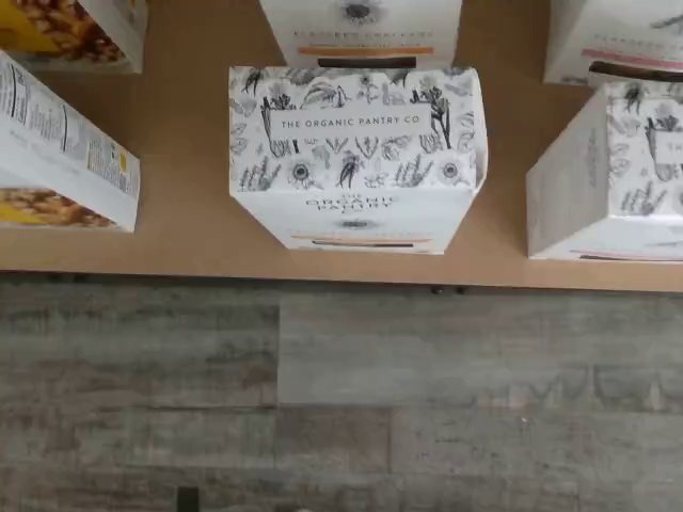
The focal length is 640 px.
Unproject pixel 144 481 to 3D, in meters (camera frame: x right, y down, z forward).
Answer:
(-0.173, 0.180, 0.545)

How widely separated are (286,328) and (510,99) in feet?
0.857

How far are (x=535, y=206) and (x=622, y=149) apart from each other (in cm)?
15.3

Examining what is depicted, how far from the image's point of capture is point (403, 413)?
0.539 m

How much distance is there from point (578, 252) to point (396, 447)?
226 mm

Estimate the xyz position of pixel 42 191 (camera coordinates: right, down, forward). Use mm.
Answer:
(-179, -44, 377)

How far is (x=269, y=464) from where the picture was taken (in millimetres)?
540

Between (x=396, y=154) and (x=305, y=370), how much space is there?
29.0 cm

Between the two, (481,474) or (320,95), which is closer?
(320,95)

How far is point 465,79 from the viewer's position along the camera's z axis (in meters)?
0.300

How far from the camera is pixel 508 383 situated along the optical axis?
0.537m

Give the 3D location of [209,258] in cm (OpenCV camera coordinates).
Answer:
(-10.8, -0.7, 49.2)

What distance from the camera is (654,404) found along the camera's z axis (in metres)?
0.526

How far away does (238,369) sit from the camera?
21.77 inches

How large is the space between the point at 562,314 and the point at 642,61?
0.685ft

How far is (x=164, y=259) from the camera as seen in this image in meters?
0.494

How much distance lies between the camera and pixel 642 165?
300 mm

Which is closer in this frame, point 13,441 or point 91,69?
point 91,69

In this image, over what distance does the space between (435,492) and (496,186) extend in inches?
9.91

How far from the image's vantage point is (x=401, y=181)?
305mm

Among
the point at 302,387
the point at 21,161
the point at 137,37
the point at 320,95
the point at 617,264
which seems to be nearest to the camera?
the point at 320,95

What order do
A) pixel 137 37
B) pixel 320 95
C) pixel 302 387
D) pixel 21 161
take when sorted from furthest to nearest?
pixel 302 387 → pixel 137 37 → pixel 21 161 → pixel 320 95

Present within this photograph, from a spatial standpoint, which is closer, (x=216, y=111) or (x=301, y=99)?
(x=301, y=99)
